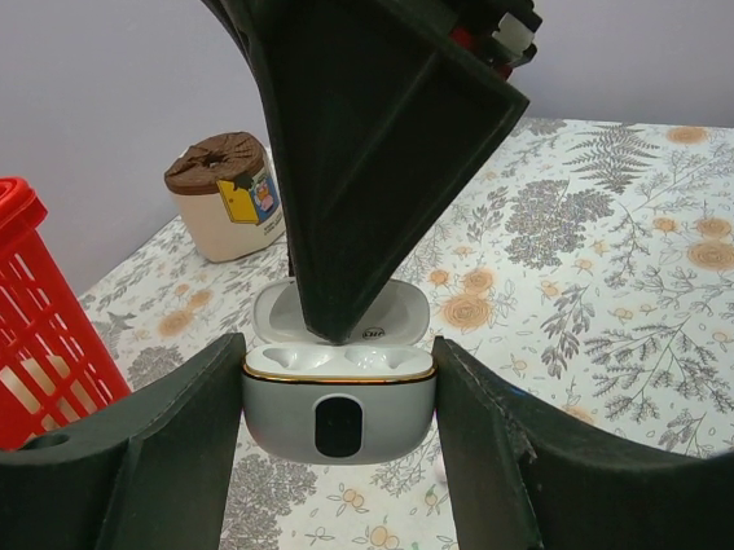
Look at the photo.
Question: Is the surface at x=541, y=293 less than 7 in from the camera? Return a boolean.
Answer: False

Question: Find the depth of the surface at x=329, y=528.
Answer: Approx. 13.6 in

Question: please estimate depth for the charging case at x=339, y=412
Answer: Approx. 5.1 in

